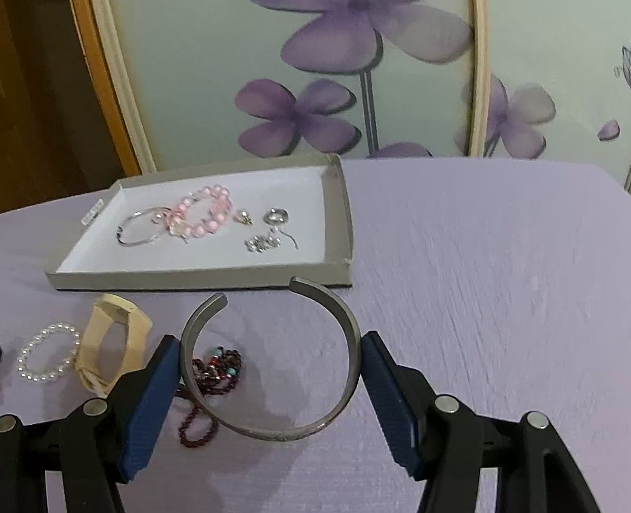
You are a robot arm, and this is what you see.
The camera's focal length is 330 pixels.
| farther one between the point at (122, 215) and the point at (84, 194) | the point at (84, 194) |
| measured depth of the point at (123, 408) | 6.9cm |
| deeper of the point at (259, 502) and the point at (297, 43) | the point at (297, 43) |
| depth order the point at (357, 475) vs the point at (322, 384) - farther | the point at (322, 384) |
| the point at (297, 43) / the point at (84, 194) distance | 50.9cm |
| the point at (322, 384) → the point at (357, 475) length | 6.3cm |
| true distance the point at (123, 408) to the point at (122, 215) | 36.4cm |
